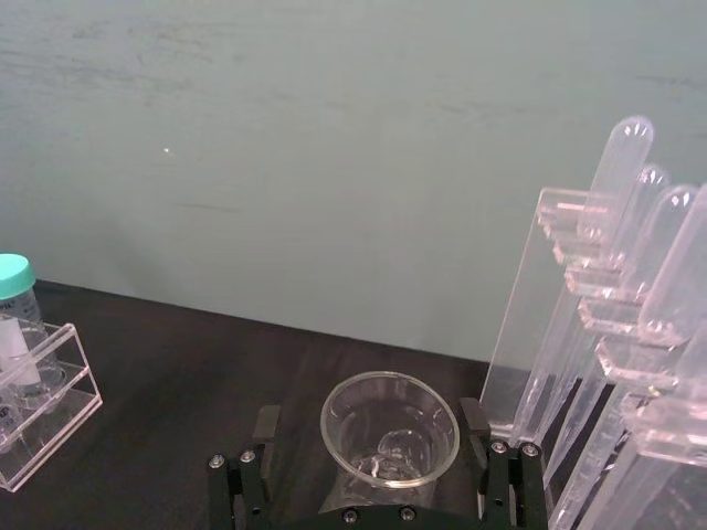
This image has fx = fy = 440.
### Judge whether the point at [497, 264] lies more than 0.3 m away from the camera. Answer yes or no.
yes

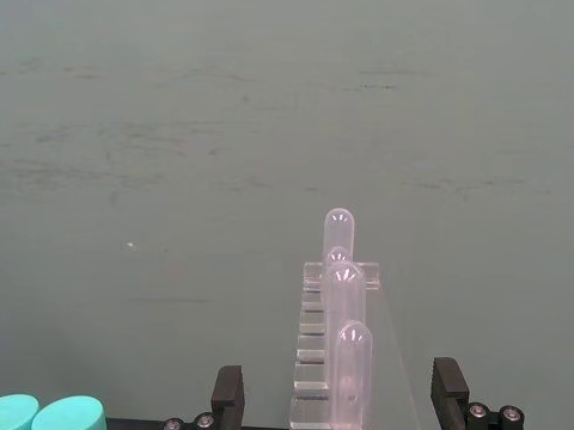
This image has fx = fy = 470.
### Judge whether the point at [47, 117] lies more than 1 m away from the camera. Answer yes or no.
no

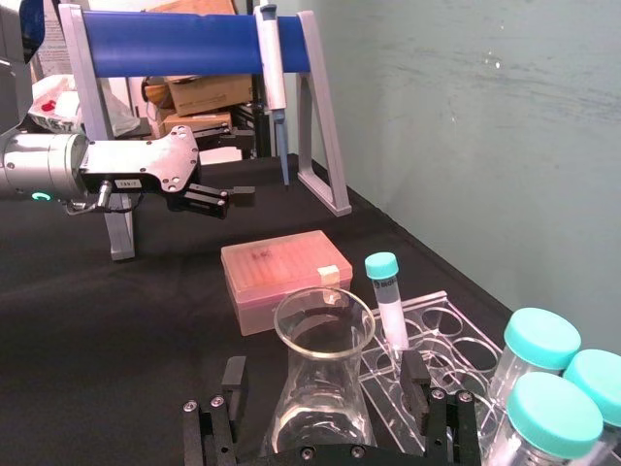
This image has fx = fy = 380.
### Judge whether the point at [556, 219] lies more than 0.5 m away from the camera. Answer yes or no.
yes

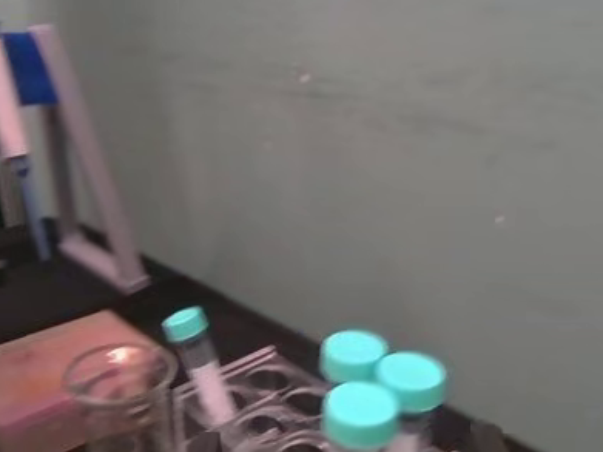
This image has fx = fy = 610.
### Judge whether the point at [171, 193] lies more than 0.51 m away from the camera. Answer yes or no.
yes

